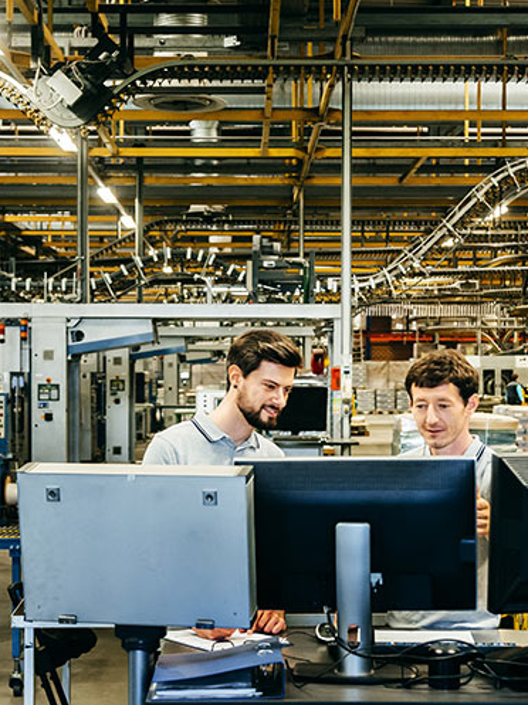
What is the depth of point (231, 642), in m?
2.129
